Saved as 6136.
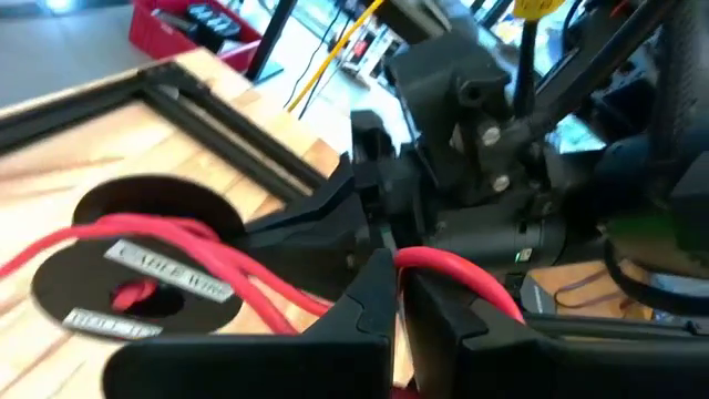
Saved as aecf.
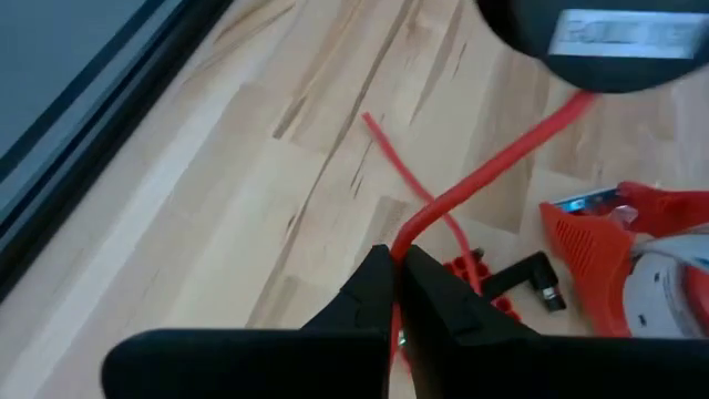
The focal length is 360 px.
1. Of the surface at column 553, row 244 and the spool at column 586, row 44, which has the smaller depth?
the spool at column 586, row 44
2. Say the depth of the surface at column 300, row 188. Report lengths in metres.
0.235 m
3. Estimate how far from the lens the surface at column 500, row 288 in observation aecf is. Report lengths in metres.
0.188 m
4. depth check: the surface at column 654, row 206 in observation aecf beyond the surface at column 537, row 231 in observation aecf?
no
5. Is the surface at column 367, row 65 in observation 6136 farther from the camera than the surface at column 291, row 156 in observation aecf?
yes
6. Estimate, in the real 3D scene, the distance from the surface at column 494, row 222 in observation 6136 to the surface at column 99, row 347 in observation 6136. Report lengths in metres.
0.277 m
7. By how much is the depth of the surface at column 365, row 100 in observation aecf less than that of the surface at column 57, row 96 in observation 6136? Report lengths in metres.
0.075 m
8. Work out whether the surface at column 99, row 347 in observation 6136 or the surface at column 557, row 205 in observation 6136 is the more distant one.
the surface at column 99, row 347 in observation 6136
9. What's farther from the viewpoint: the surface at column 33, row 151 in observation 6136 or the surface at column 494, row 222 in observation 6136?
the surface at column 33, row 151 in observation 6136
